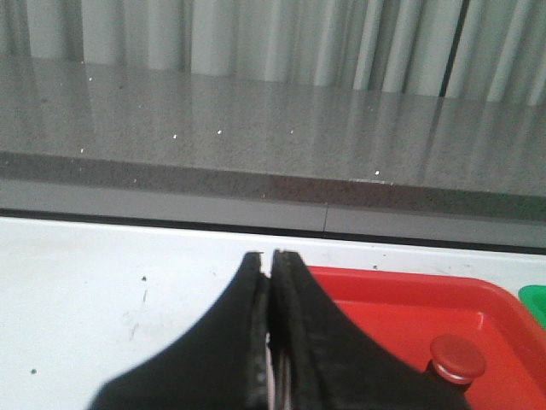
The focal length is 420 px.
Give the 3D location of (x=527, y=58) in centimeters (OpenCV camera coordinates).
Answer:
(69.3, -34.8, 115.2)

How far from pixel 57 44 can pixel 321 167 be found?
2.917 ft

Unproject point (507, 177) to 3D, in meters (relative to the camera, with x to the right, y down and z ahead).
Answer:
(0.339, -0.013, 0.613)

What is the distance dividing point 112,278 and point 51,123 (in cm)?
30.8

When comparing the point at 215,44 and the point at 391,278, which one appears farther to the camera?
the point at 215,44

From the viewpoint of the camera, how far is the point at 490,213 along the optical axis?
565mm

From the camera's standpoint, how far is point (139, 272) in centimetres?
48.5

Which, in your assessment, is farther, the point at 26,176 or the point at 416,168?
the point at 416,168

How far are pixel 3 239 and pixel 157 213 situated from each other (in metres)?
0.18

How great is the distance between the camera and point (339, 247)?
0.57 metres

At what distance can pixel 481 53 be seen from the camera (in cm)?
114.6

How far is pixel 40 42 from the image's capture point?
109.0cm

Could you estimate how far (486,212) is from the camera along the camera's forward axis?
0.56 meters

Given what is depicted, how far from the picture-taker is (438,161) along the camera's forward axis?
0.65 meters

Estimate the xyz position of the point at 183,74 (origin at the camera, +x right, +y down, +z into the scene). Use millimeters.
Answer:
(-236, -292, 1103)

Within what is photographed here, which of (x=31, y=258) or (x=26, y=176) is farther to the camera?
(x=26, y=176)

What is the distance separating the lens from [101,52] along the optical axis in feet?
3.64

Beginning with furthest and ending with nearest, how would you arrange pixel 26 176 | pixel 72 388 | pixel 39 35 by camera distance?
pixel 39 35
pixel 26 176
pixel 72 388

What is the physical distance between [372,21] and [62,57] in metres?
0.82

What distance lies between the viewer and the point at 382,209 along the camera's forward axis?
568 millimetres

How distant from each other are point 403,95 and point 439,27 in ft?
0.62

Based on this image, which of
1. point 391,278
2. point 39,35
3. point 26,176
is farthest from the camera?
point 39,35

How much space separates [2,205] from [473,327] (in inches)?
23.64
